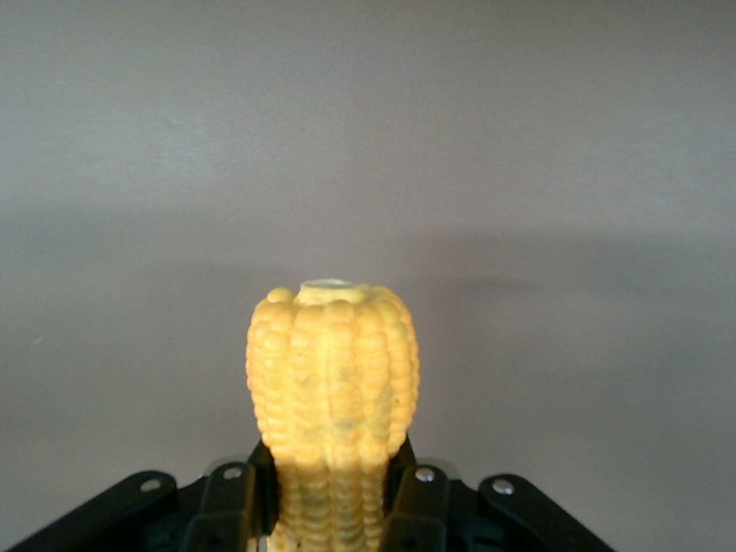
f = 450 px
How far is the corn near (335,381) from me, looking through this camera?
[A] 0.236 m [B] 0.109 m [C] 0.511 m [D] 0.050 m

B

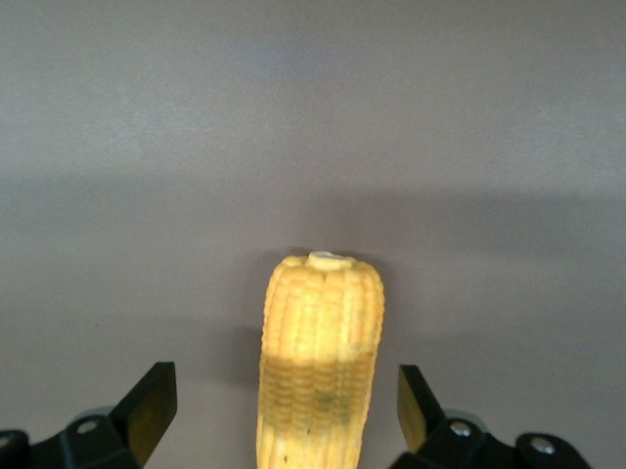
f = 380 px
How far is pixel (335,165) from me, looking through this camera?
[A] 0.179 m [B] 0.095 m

A

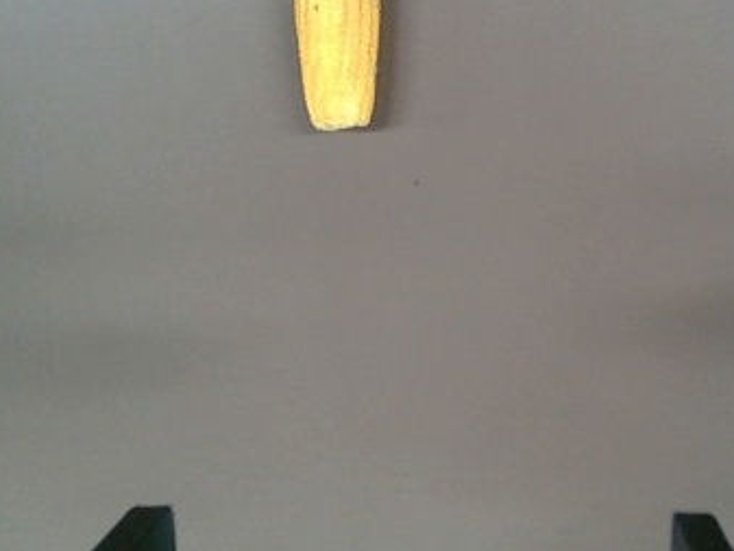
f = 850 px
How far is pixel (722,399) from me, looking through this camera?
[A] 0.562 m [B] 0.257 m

A

